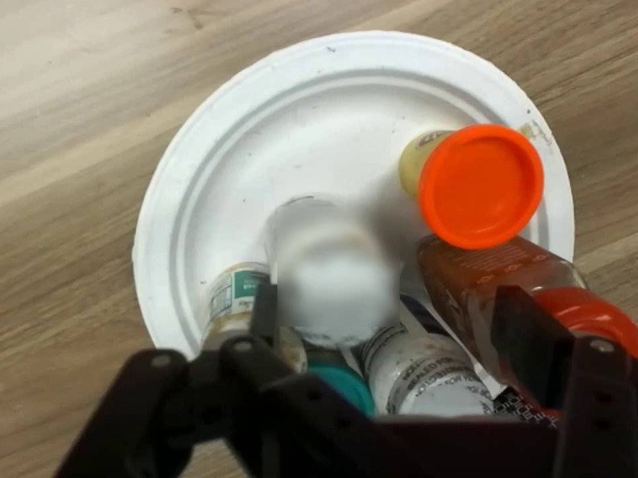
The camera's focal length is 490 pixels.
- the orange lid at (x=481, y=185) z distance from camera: 0.197 meters.
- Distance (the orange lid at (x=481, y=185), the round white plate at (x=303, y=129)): 0.086 meters.
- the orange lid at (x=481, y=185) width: 0.051 meters.
